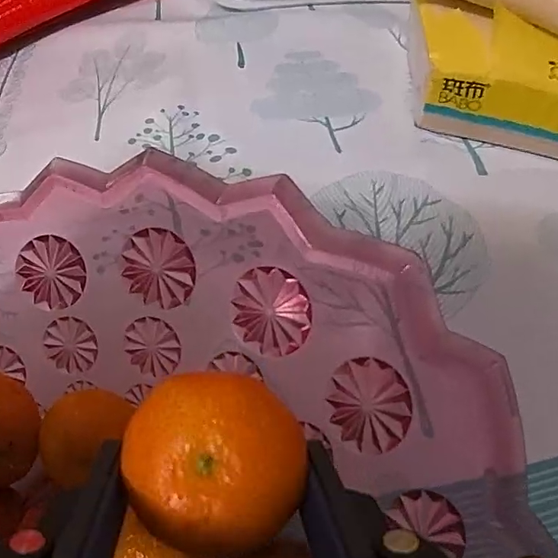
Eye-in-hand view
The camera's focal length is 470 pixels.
Any idea how wide the small orange fruit at 216,451 is in metres?
0.042 m.

